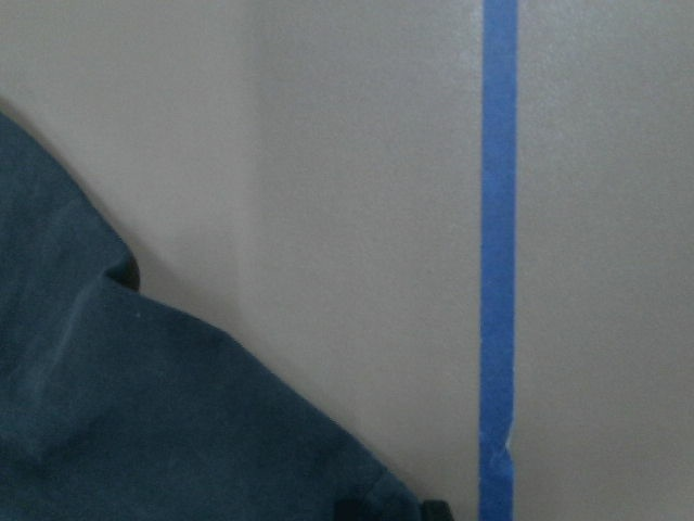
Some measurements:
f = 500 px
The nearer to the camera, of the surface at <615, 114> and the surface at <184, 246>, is the surface at <615, 114>.
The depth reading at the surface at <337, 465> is 15 centimeters.
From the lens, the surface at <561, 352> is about 15 centimeters away.
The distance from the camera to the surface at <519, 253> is 15 centimeters.
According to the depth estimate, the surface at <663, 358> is 14 centimeters from the camera.
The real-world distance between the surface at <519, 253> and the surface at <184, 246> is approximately 11 centimeters.
